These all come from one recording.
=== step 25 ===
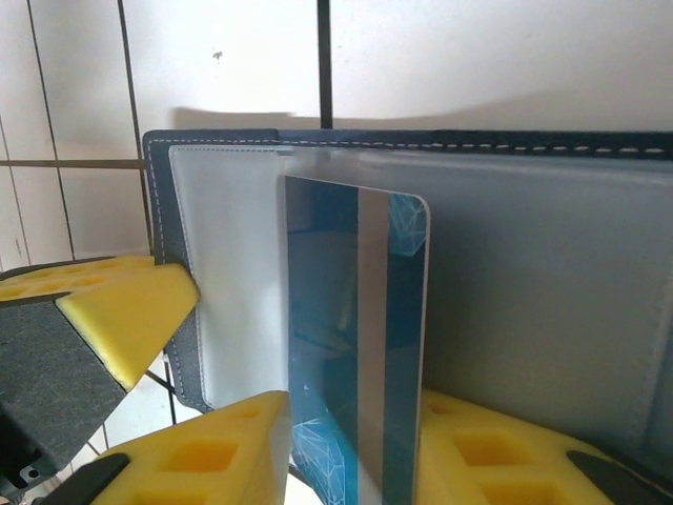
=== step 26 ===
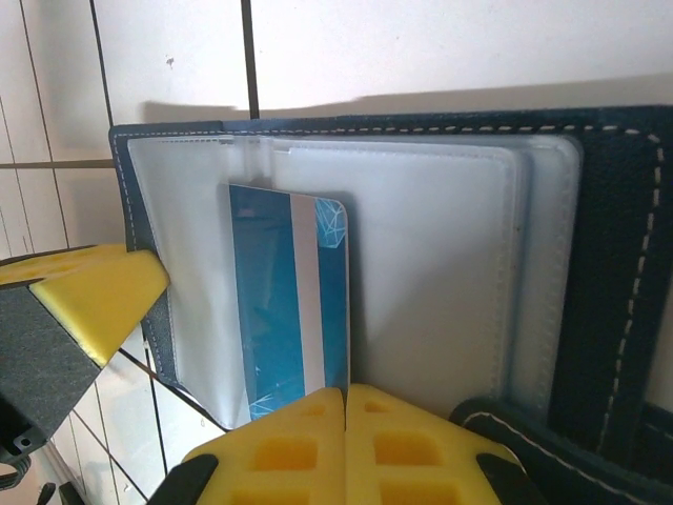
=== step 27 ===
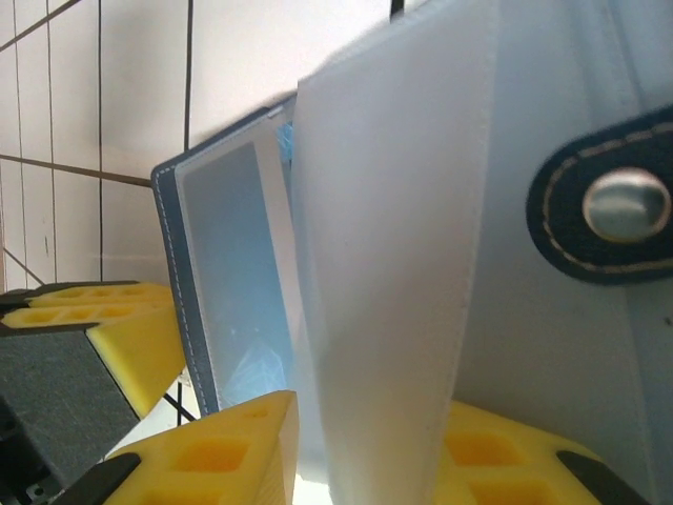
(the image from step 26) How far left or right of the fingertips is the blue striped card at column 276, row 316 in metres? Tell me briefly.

Should be 0.018 m left.

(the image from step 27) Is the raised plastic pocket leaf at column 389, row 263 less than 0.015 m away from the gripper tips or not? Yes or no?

No.

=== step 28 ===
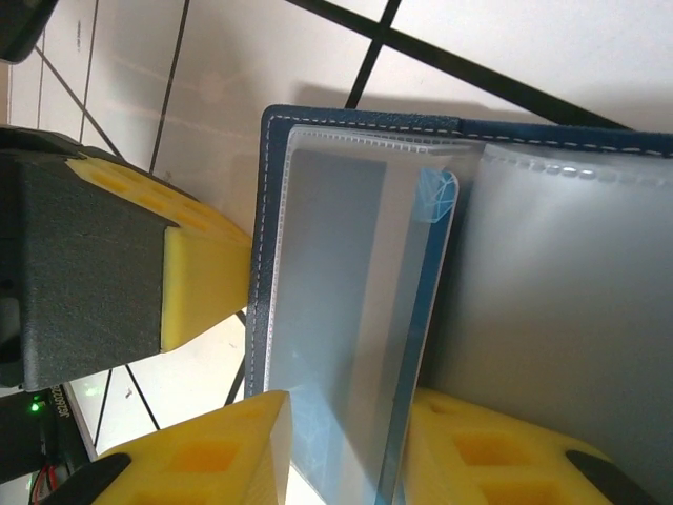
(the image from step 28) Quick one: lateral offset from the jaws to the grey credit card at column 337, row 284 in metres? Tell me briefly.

Something like 0.002 m left.

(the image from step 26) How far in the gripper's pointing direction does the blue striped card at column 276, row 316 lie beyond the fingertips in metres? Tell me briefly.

Around 0.021 m forward.

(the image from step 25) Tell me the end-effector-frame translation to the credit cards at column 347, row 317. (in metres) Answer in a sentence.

That's 0.000 m right, 0.025 m up and 0.000 m back.

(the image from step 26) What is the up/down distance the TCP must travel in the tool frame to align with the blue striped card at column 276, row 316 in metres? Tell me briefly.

Just 0.011 m up.

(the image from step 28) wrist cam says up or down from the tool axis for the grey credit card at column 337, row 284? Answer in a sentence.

Camera frame says up.

